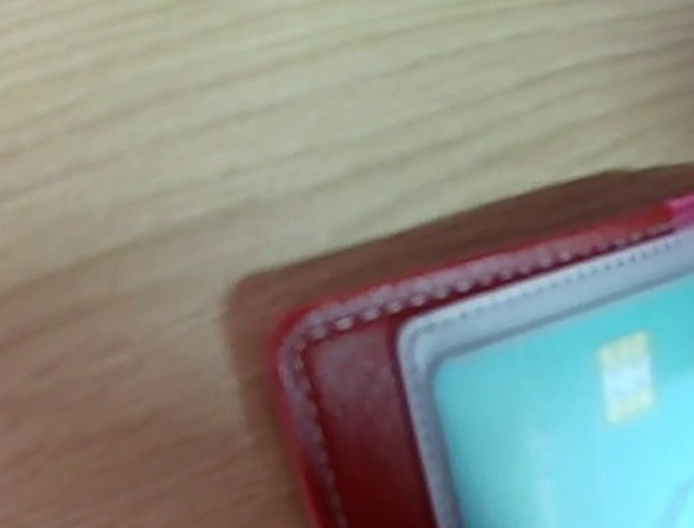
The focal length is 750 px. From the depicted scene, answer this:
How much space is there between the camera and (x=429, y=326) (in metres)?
0.083

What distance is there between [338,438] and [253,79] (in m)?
0.041

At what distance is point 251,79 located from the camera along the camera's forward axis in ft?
0.267

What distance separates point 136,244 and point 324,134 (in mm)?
25

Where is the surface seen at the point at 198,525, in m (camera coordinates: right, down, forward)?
(-0.018, 0.029, 0.082)

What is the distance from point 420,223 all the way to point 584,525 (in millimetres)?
46

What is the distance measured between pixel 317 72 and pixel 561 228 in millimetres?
40

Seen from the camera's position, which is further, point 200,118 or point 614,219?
point 614,219

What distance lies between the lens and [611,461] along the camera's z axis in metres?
0.093

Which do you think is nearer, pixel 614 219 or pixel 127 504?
pixel 127 504

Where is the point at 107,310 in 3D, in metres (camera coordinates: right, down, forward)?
(-0.026, 0.005, 0.077)

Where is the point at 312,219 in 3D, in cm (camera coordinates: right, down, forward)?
(-0.4, -0.5, 8.5)

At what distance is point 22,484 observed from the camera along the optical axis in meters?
0.074

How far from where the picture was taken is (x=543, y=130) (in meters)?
0.097

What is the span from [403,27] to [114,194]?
0.128 ft

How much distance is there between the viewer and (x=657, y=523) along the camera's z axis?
97 millimetres

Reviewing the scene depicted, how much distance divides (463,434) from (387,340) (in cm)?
1.5

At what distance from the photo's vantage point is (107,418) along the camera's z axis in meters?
0.077

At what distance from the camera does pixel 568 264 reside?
3.53 inches

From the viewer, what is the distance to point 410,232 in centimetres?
9.0
